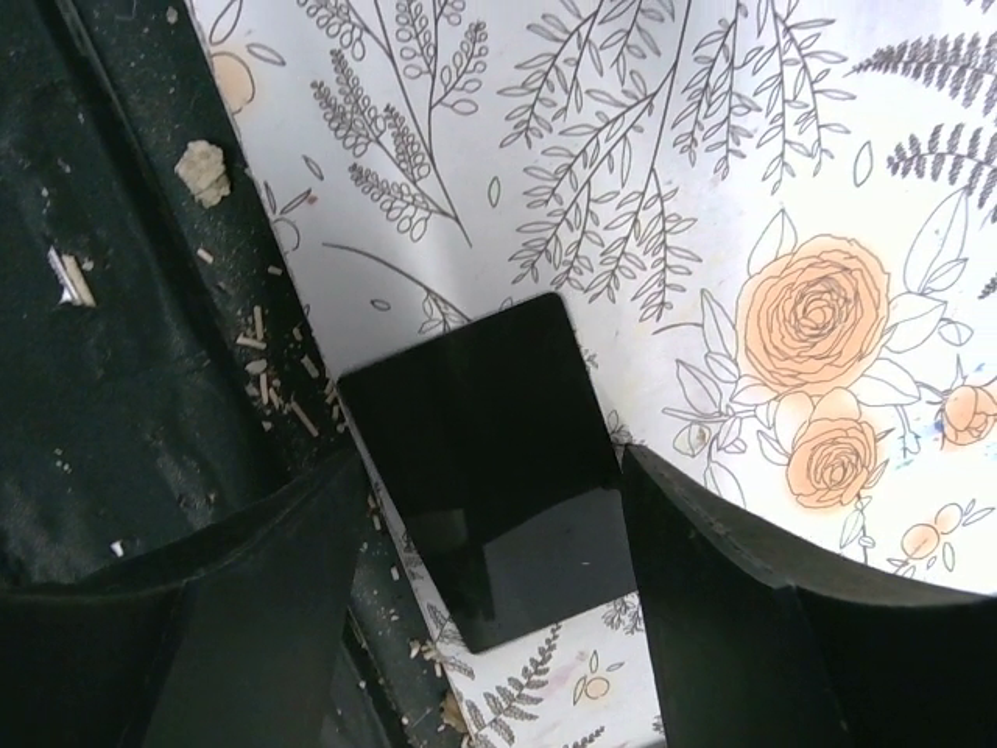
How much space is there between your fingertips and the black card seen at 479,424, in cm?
1.2cm
